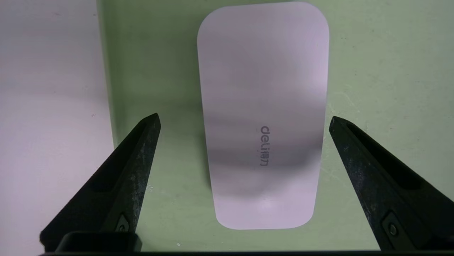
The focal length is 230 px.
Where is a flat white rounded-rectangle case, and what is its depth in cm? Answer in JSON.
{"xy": [264, 113], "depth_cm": 11.3}
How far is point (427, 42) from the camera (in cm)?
12.7
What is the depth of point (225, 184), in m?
0.129
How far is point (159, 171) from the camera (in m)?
0.163
